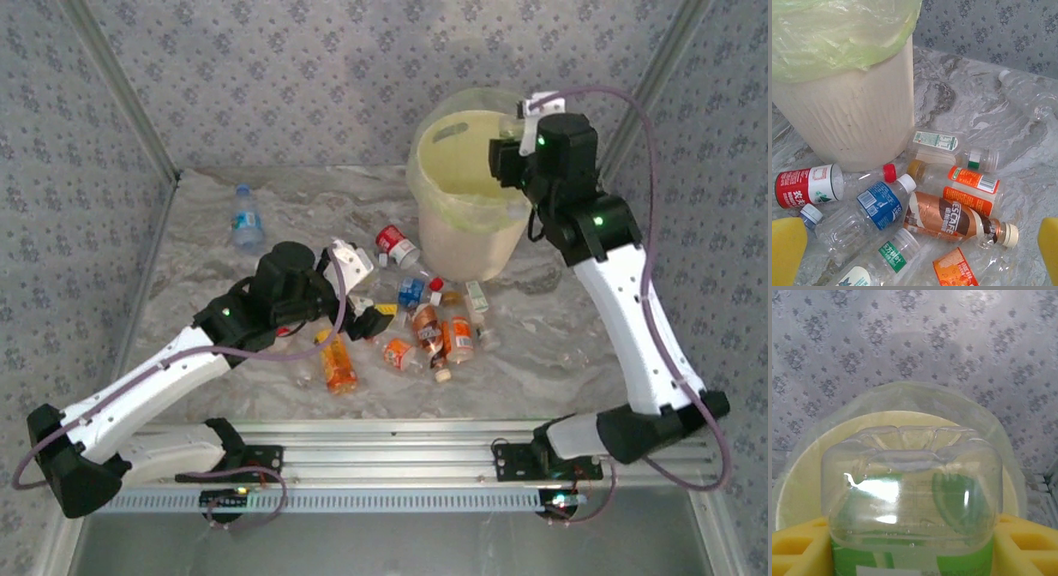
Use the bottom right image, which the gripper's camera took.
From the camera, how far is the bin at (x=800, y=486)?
27.7cm.
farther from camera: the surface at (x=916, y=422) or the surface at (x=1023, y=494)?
The surface at (x=916, y=422).
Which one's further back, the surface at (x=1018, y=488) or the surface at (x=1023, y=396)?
The surface at (x=1023, y=396).
